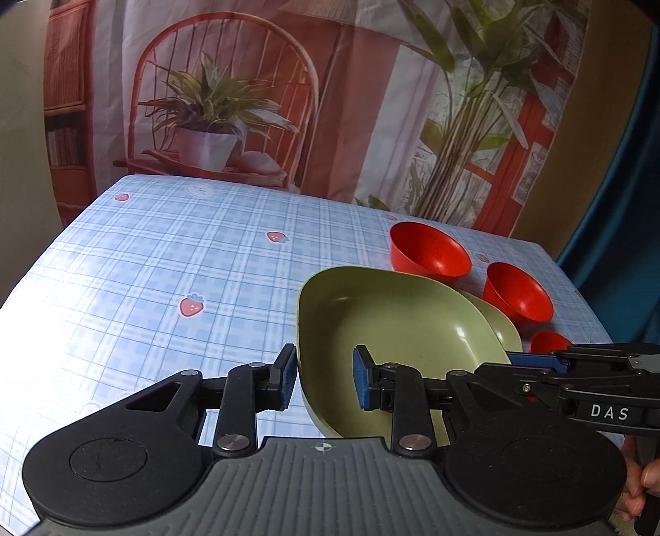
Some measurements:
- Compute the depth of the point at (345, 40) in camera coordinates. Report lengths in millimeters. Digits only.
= 424
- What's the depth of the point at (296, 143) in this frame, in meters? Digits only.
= 0.566
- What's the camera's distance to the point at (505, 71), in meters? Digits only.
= 0.419
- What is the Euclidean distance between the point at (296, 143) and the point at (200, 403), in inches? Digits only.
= 22.3
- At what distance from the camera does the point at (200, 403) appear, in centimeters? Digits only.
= 8.6
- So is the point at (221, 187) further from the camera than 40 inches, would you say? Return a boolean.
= false
